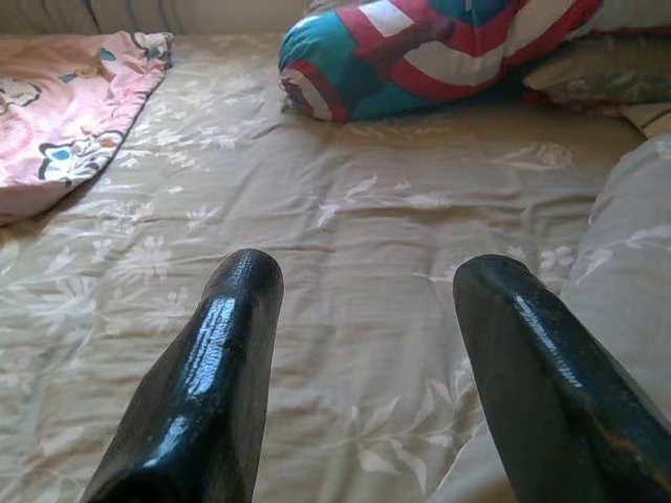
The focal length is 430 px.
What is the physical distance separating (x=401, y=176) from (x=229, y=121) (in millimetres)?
395

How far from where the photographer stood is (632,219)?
1.567 ft

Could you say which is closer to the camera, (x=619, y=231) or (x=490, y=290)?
(x=490, y=290)

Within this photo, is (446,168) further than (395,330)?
Yes

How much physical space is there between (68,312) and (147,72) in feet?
2.375

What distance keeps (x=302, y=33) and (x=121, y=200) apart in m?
0.438

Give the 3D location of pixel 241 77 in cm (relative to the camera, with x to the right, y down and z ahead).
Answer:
(-23.2, -43.4, 103.6)

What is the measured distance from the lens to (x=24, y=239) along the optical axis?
2.010 feet

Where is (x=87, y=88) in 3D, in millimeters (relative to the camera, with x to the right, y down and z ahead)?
(-561, -374, 949)

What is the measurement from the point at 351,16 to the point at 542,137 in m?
0.414

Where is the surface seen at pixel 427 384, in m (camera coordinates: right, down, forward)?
(0.092, 0.132, 0.429)

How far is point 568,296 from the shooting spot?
0.436 meters

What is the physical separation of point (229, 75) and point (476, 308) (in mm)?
1092

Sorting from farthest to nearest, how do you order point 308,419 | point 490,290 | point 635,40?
1. point 635,40
2. point 308,419
3. point 490,290

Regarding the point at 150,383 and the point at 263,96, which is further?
the point at 263,96

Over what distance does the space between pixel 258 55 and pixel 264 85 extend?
0.202m

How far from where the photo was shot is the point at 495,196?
0.662 metres

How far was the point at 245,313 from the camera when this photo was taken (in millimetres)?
73

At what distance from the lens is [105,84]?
96.2 centimetres

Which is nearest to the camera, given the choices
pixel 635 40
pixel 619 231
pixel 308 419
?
pixel 308 419

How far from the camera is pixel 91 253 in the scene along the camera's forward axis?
0.592 meters

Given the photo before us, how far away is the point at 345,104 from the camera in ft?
2.611

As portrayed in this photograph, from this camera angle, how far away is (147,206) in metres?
0.669
